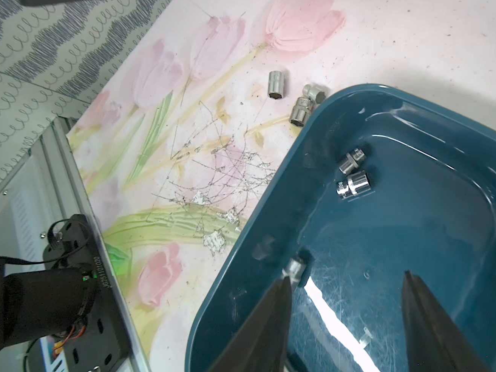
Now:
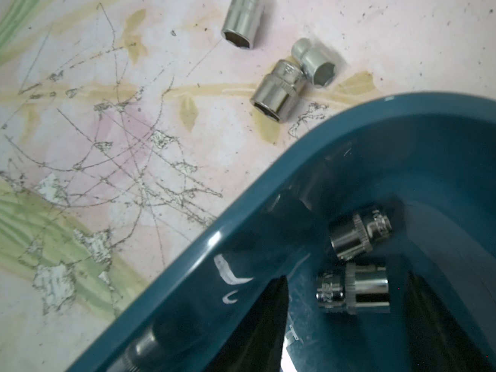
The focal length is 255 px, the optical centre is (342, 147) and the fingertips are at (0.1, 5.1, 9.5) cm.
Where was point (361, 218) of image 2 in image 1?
[349, 154]
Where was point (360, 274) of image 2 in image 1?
[353, 177]
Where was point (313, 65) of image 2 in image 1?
[314, 95]
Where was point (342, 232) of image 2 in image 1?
[342, 162]
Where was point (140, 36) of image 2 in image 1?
[225, 110]
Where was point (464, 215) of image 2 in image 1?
[397, 138]
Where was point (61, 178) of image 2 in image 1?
[203, 191]
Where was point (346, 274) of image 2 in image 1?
[348, 180]
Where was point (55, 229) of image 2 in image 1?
[207, 216]
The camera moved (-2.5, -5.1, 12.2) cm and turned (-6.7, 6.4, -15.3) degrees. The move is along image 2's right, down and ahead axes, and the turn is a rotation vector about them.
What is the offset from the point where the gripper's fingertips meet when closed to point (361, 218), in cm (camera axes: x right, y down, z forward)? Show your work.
Same point in image 1: (349, 154)
Lens distortion: small
With the camera's turn undone = (349, 154) rotated by (6.7, -6.4, 15.3) degrees = (323, 122)
Disparity in y = 122 - 218 = -96 px
Pixels from centre = 122 - 147 = -25 px
Depth = (focal length * move down - pixels from centre * move ahead) / disparity = (255 * (-5.1) - (-25) * 12.2) / (-96) = (-1300.5 - (-305)) / (-96) = -995.5 / (-96) = 10.4 cm
Right of the camera: about 0.8 cm
Down from the camera: about 2.7 cm
From the fingertips = (right, down, depth) - fingertips = (0.8, 2.7, 10.4) - (0.1, 5.1, 9.5) = (0.7, -2.4, 0.9) cm
Is that point where the fingertips would close? no
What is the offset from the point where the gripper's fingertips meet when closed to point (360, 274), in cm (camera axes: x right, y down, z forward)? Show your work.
Same point in image 1: (353, 177)
Lens distortion: small
With the camera's turn undone = (353, 177) rotated by (6.7, -6.4, 15.3) degrees = (320, 145)
Disparity in y = 145 - 274 = -129 px
Pixels from centre = 145 - 147 = -2 px
Depth = (focal length * move down - pixels from centre * move ahead) / disparity = (255 * (-5.1) - (-2) * 12.2) / (-129) = (-1300.5 - (-24.4)) / (-129) = -1276.1 / (-129) = 9.9 cm
Right of the camera: about 0.7 cm
Down from the camera: about 4.6 cm
From the fingertips = (right, down, depth) - fingertips = (0.7, 4.6, 9.9) - (0.1, 5.1, 9.5) = (0.6, -0.5, 0.4) cm
Is that point where the fingertips would close? maybe
